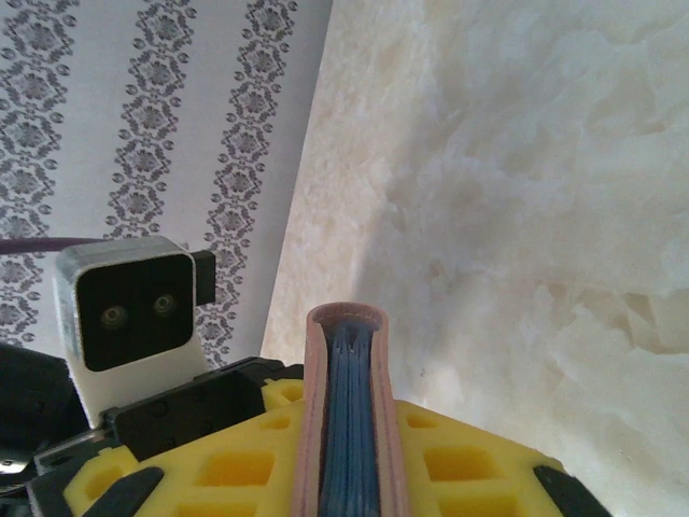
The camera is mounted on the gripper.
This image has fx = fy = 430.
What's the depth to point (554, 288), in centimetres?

around 19.7 centimetres

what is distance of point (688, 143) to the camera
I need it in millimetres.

around 155 millimetres

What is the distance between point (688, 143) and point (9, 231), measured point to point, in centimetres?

around 68.0 centimetres

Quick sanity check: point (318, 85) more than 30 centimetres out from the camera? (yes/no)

yes

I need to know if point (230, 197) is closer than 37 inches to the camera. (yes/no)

yes

